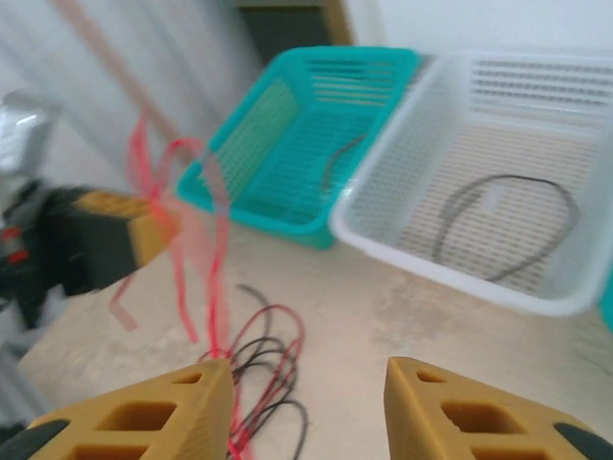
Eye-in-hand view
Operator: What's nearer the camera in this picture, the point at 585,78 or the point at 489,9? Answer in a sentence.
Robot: Of the point at 585,78 and the point at 489,9, the lower depth value goes to the point at 585,78.
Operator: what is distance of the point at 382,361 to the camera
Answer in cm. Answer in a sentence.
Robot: Relative to the camera, the point at 382,361 sits at a depth of 45.6 centimetres.
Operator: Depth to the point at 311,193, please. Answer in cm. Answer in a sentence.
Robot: In this image, the depth of the point at 311,193 is roughly 63.7 centimetres.
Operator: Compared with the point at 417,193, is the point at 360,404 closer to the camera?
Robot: yes
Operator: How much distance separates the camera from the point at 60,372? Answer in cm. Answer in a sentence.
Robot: The distance from the camera to the point at 60,372 is 60.5 centimetres.
